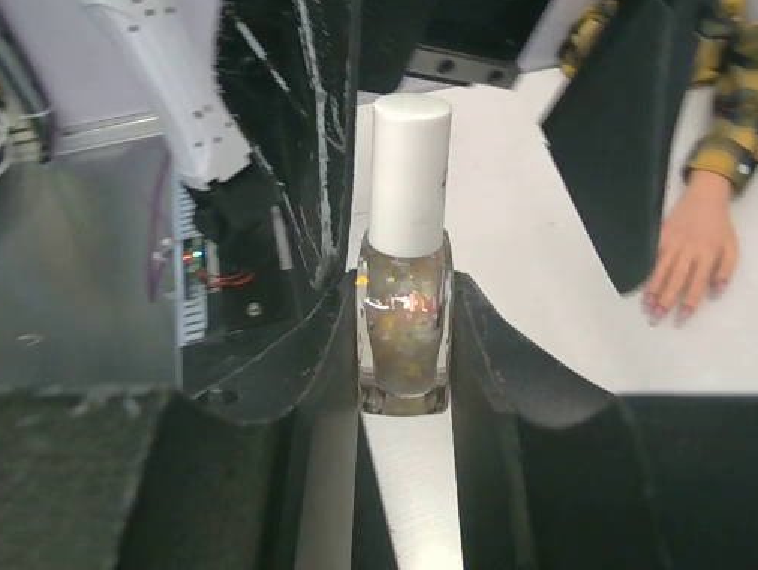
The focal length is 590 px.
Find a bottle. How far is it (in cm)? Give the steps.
Location: (405, 263)
Edge pixels: (404, 95), (404, 414)
Size in pixels = 414 - 95 = 319 px
Real size ~ 6.9 cm
Distance = focal length * real size / size in pixels = 590 * 6.9 / 319 = 12.8 cm
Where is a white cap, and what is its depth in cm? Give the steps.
Location: (412, 123)
Edge pixels: (406, 257), (413, 95)
Size in pixels = sqrt((413 - 406)**2 + (257 - 95)**2) = 162 px
Real size ~ 3.2 cm
Distance = focal length * real size / size in pixels = 590 * 3.2 / 162 = 11.7 cm
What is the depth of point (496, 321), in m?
0.108
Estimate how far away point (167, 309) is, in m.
0.629
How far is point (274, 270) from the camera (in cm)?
64.6
